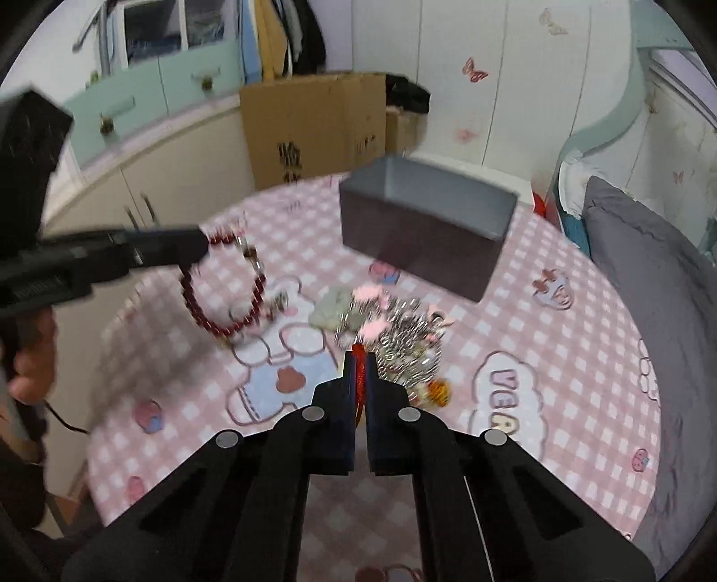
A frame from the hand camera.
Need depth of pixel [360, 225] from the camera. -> approx. 23.3 centimeters
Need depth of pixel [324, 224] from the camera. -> approx. 29.3 centimeters
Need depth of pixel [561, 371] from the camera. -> approx. 16.7 centimeters
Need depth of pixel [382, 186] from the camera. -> approx. 21.9 centimeters
